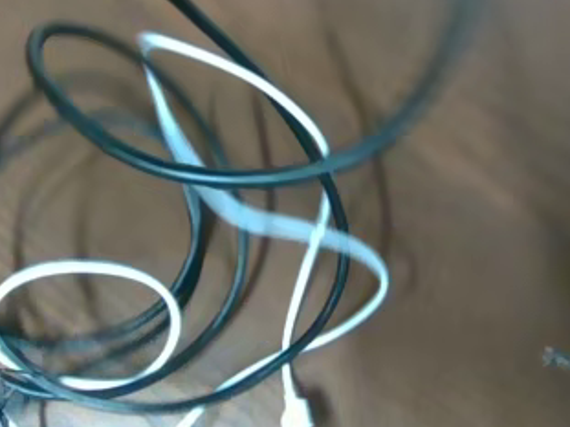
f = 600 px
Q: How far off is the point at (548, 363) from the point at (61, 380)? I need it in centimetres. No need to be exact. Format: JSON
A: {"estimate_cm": 22}
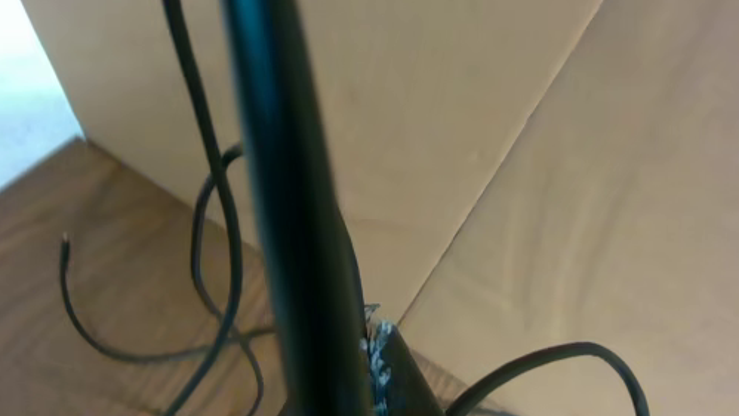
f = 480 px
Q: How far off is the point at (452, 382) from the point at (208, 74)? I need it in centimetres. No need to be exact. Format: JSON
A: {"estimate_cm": 34}
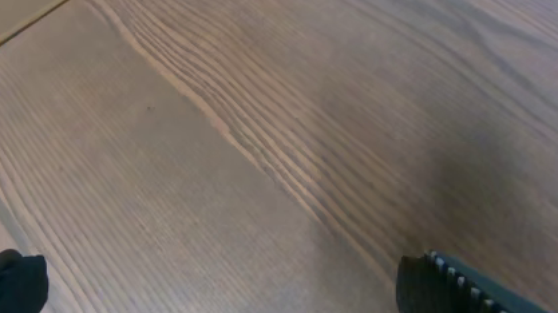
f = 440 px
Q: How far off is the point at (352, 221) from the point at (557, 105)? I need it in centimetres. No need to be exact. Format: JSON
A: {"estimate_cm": 21}
